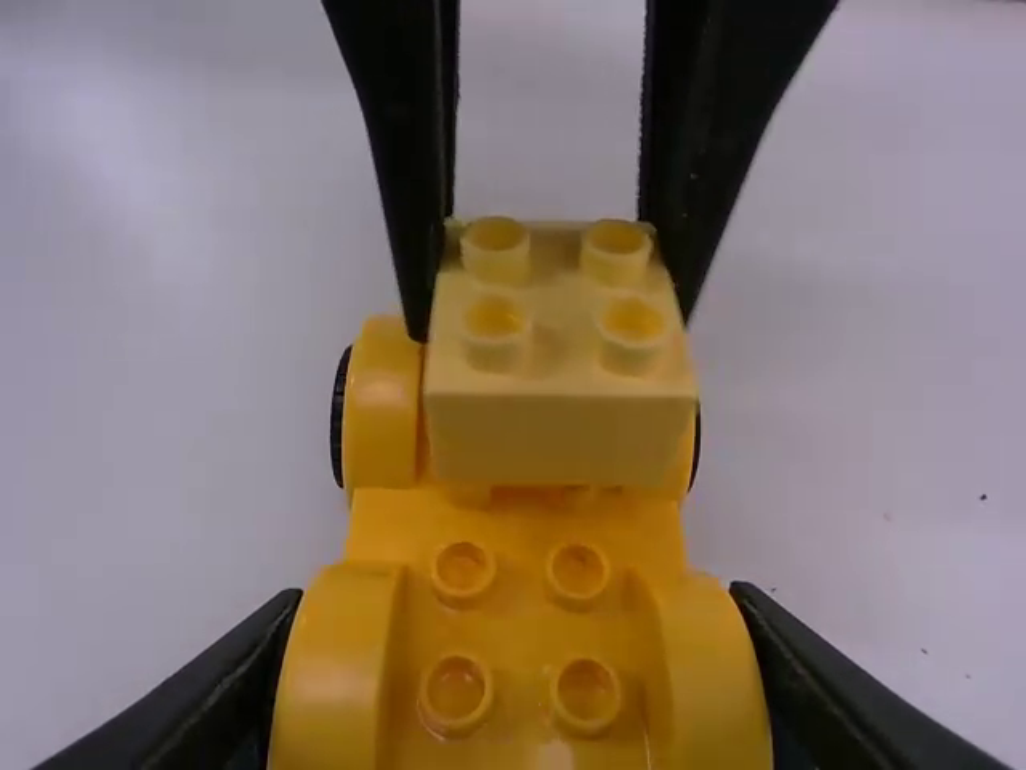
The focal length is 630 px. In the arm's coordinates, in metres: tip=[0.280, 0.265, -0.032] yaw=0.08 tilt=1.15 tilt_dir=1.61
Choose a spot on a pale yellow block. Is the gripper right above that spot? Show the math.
Pale yellow block: at (561, 409)
Where the gripper would land: (519, 623)
Error right in the image ≈ 0.003 m
Error up in the image ≈ 0.013 m
Image right, in the arm's axes = (cos(yaw), sin(yaw)) = (cos(0.08), sin(0.08)) = (0.997, 0.080)
Image up, in the arm's axes = (-sin(yaw), cos(yaw)) = (-0.080, 0.997)
Move = error right * image right + error up * image up = 0.003 * (0.997, 0.080) + 0.013 * (-0.080, 0.997) = (0.002, 0.013) m
Target = tip + move = (0.280, 0.265) + (0.002, 0.013) = (0.282, 0.278) m
Distance to move = sqrt(0.002^2 + 0.013^2) = 0.013 m
Lined up (within 0.02 m)? 0.013 < 0.02, so yes
